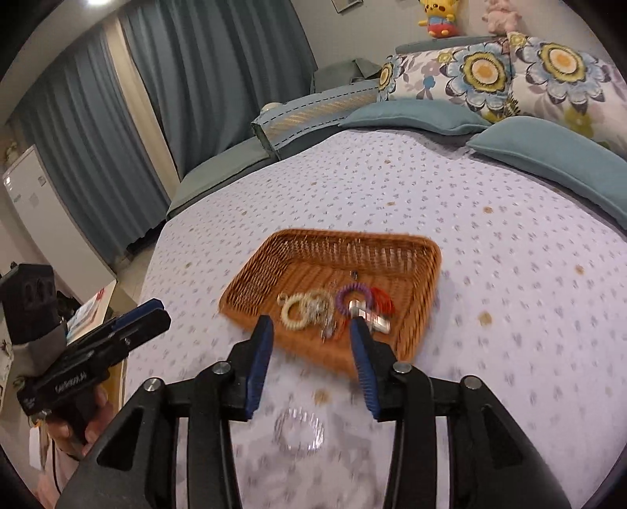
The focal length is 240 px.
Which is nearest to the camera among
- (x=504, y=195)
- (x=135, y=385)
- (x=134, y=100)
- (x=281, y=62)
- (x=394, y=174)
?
(x=135, y=385)

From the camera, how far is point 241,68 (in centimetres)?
160.1

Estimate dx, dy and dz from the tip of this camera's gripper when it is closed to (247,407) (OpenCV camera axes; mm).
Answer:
(-20, 7, -69)

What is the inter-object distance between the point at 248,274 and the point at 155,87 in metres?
2.161

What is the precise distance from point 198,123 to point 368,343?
2322mm

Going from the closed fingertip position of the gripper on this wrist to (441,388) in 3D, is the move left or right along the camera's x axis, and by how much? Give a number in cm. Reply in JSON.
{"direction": "right", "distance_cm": 4.3}

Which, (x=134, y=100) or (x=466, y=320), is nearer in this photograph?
(x=466, y=320)

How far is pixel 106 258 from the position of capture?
5.978 ft

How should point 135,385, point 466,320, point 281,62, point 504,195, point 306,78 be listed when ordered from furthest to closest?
point 306,78
point 281,62
point 504,195
point 135,385
point 466,320

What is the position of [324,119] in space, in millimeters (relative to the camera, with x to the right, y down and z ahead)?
(59, -674, 1009)

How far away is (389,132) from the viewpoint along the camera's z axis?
752 mm

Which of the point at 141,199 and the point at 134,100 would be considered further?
the point at 141,199

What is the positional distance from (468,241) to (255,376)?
411 millimetres

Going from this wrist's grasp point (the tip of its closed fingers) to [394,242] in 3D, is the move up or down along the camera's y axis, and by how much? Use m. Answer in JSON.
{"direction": "up", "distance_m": 0.061}

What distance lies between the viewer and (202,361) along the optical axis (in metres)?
0.332

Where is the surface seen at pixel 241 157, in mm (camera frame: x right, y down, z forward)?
(-460, -679, 1430)

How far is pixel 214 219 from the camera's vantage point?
0.741 meters

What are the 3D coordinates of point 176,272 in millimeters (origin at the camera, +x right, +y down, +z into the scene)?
(-357, 31, 564)

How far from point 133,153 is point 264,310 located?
2.171 m

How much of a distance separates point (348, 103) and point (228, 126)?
4.508 feet

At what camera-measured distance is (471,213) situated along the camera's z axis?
38.7 cm

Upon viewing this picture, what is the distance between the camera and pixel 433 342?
250 millimetres

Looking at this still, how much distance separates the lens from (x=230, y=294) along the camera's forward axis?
0.362m

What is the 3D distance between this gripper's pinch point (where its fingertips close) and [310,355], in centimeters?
12.2

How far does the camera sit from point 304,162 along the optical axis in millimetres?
871

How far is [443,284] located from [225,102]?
2.284 meters

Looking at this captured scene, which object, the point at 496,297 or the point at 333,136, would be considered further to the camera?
the point at 333,136
